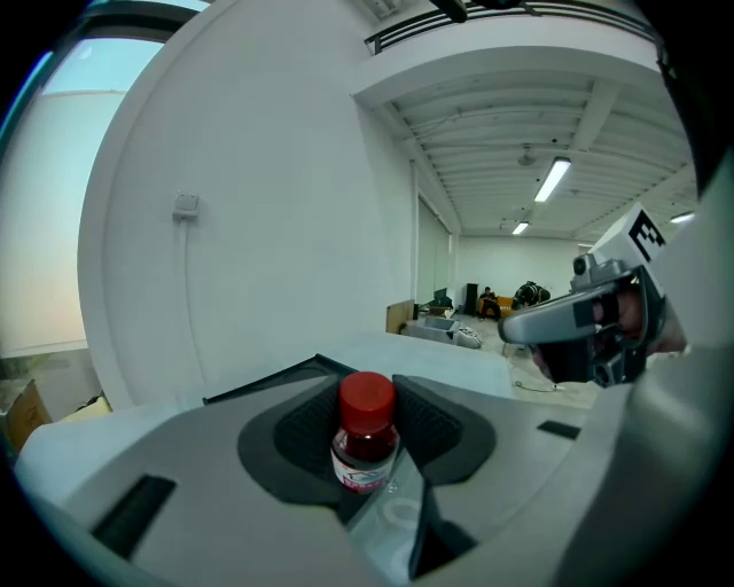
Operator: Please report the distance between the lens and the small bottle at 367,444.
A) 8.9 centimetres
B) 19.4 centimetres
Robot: A) 8.9 centimetres
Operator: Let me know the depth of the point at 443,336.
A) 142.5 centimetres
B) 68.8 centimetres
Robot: A) 142.5 centimetres
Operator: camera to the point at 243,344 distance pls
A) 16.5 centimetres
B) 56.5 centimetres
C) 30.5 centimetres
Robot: B) 56.5 centimetres
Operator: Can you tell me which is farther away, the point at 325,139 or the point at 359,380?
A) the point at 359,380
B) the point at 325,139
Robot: B) the point at 325,139
